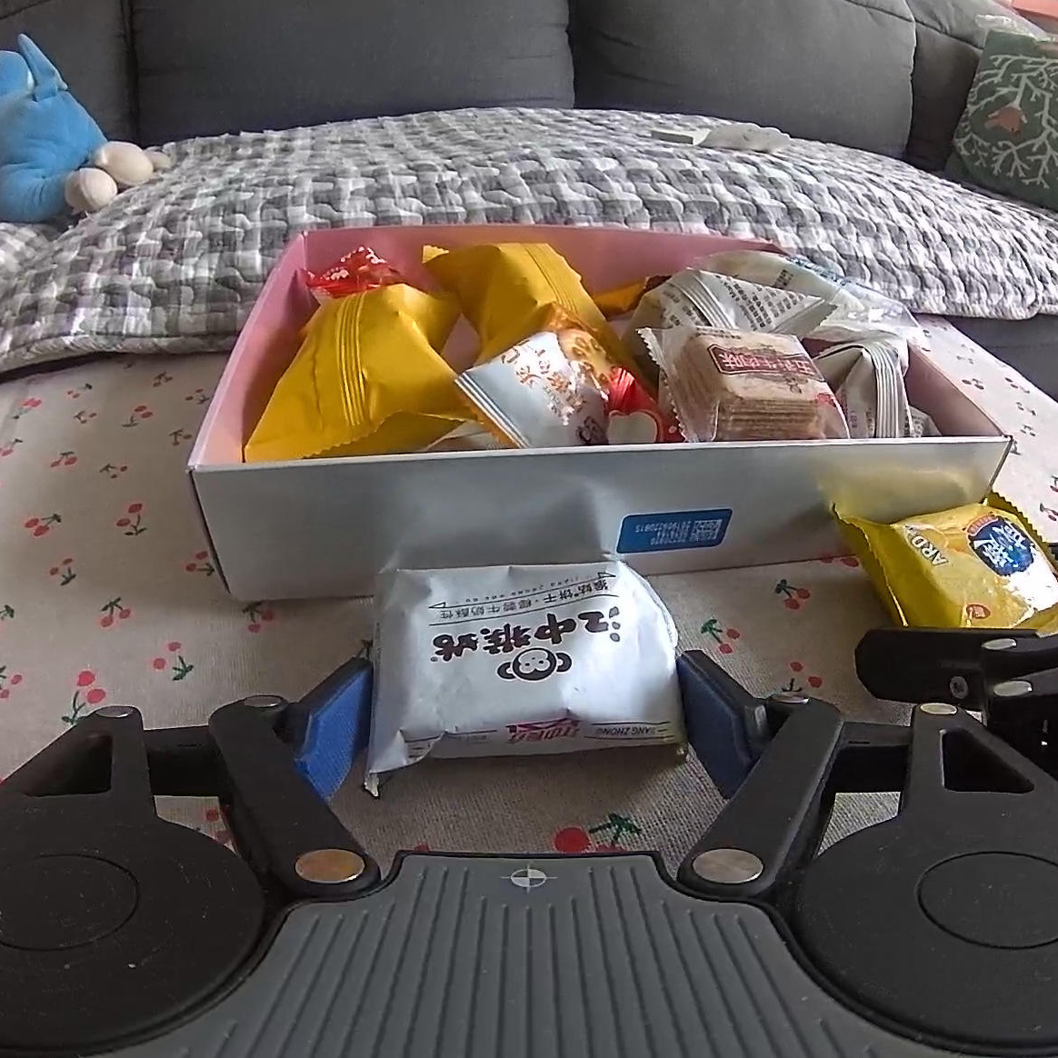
Prompt: How far is it from the cherry-print cloth @ (6,567) over to the snack box @ (304,526)? A rough figure will do. Write numbers in words.
Response: Thirteen centimetres

Prompt: How long is it, the white snack packet @ (491,657)? A rough figure will do. Write numbers in words.
Response: Six centimetres

